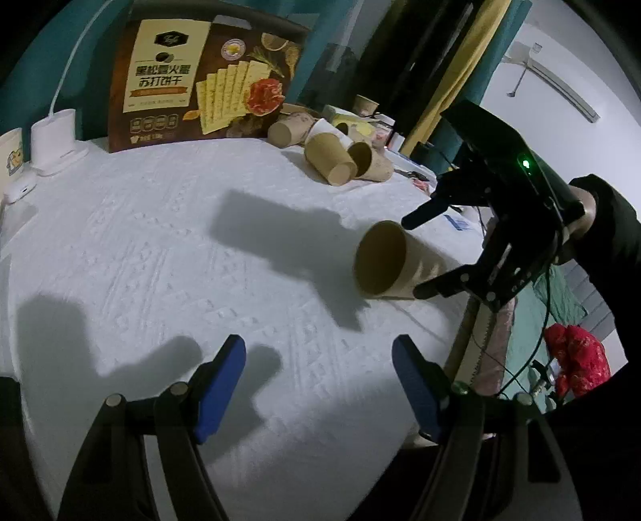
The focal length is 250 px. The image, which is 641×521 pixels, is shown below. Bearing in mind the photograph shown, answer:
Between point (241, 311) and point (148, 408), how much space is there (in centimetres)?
11.5

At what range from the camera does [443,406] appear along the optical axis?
65 millimetres

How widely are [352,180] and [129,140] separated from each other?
39.5 centimetres

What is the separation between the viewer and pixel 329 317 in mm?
204

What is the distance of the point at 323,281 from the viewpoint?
0.756 feet

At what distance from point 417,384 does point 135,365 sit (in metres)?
0.16

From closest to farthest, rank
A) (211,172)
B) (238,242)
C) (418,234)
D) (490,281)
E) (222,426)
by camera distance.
(222,426), (490,281), (238,242), (211,172), (418,234)

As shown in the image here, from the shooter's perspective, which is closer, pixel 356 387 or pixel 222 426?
pixel 222 426

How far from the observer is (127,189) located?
0.21 metres

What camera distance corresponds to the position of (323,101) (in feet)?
3.75

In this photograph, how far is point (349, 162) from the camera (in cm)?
35.5

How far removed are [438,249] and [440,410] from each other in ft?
1.19

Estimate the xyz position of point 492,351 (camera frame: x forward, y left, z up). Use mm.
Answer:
(862, -781, -346)

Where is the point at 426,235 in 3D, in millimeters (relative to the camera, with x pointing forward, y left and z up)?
(393, -187, 66)

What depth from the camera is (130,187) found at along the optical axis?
0.21 m

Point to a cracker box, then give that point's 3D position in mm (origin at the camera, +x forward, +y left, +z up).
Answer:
(200, 76), at (254, 179, 302)

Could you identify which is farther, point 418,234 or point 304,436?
point 418,234

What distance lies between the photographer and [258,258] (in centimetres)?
21.9
